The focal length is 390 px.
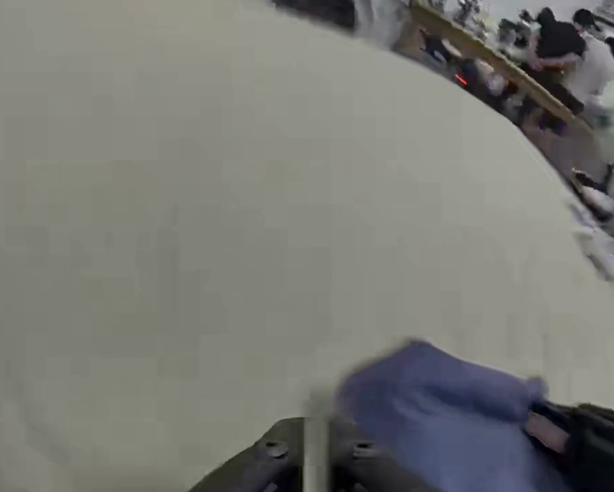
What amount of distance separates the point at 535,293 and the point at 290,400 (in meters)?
0.349

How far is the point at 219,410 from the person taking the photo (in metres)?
0.170

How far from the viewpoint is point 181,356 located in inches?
7.00

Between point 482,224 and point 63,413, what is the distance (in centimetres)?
45.0

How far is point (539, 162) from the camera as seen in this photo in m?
0.941

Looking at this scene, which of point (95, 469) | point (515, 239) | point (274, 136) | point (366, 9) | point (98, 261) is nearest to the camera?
point (95, 469)

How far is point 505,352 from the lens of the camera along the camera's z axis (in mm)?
304

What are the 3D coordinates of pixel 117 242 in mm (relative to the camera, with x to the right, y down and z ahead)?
(-104, -2, 198)

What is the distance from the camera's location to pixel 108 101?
272mm

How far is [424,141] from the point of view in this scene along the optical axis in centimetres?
53.4

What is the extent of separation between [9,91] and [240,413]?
279mm

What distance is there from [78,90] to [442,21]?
5.167ft

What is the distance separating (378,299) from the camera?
267 millimetres

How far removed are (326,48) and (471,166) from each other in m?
0.343

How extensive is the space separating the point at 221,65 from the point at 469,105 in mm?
786

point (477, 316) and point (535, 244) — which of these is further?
point (535, 244)

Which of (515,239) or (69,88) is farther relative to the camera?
(515,239)

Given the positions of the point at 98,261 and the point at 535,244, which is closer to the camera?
the point at 98,261

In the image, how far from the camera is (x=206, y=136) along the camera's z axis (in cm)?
29.9

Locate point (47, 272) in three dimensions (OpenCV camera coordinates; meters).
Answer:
(-0.130, 0.013, 0.167)

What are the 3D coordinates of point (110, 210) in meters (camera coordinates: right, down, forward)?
(-0.115, -0.021, 0.208)

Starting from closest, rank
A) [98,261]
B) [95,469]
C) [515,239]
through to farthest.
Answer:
[95,469], [98,261], [515,239]

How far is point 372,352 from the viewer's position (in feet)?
0.768
